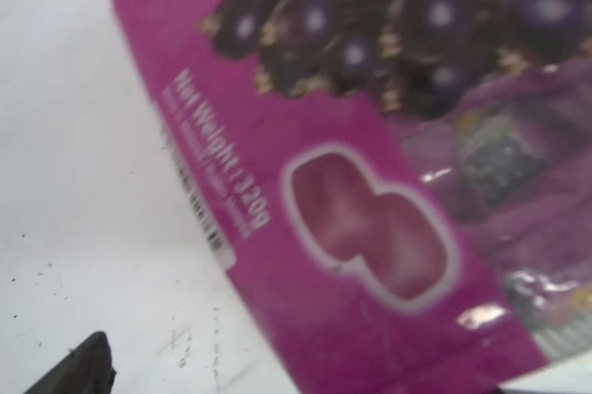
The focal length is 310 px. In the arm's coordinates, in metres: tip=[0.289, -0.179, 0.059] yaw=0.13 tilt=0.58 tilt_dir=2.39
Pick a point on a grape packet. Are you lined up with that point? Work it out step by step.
Grape packet: pixel (428, 84)
Going straight down, the gripper lands at: (304, 290)
Offset right in the picture: about 0.043 m
Offset up in the picture: about 0.069 m
Picture right, in the arm's axes = (cos(yaw), sin(yaw)) = (cos(0.13), sin(0.13)) = (0.992, 0.130)
Picture up, in the arm's axes = (-sin(yaw), cos(yaw)) = (-0.130, 0.992)
Move = offset right * picture right + offset up * picture up = 0.043 * (0.992, 0.130) + 0.069 * (-0.130, 0.992) = (0.034, 0.074) m
Goal = tip + move = (0.289, -0.179) + (0.034, 0.074) = (0.323, -0.105) m
Distance to move = sqrt(0.034^2 + 0.074^2) = 0.081 m
Lined up (within 0.02 m)? 0.081 >= 0.02, so no
